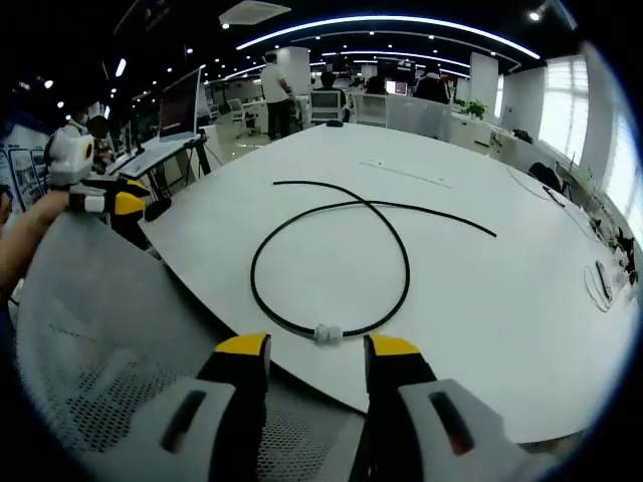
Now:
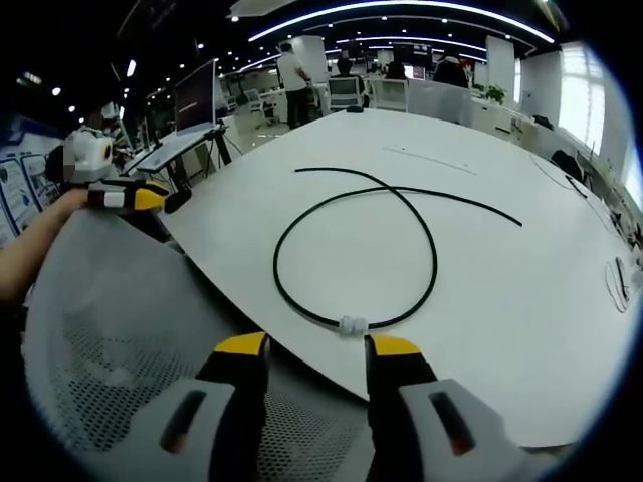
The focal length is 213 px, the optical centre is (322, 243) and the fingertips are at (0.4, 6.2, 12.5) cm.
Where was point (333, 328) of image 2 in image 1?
[308, 336]
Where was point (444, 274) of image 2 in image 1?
[417, 284]
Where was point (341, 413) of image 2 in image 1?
[318, 417]
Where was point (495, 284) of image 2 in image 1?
[469, 293]
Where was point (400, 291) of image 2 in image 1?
[372, 301]
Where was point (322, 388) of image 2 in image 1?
[300, 393]
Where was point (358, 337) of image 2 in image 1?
[335, 343]
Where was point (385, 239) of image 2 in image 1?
[359, 251]
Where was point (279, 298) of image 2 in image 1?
[256, 307]
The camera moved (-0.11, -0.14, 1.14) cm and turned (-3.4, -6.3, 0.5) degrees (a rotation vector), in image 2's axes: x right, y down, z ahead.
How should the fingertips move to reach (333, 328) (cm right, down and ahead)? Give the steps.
Same point in image 1: (308, 336)
Lens distortion: small
Corrected for the turn = (308, 336) rotated by (3.4, 6.3, -0.5) degrees = (332, 321)
Parallax in y = 321 − 328 = -7 px, too small to triangulate
Depth ≈ 23.4 cm
Right of the camera ≈ 1.2 cm
Down from the camera ≈ 9.9 cm
Offset = (right, down, depth) − fingertips = (1.2, 9.9, 23.4) − (0.4, 6.2, 12.5) = (0.8, 3.7, 10.9) cm
Between the fingers? no
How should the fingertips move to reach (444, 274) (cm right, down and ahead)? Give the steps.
Same point in image 1: (417, 284)
Lens distortion: too large to triangulate
Depth ≈ 25.9 cm
Right of the camera ≈ 16.9 cm
Down from the camera ≈ 4.3 cm
Offset = (right, down, depth) − fingertips = (16.9, 4.3, 25.9) − (0.4, 6.2, 12.5) = (16.5, -1.9, 13.4) cm
Between the fingers? no
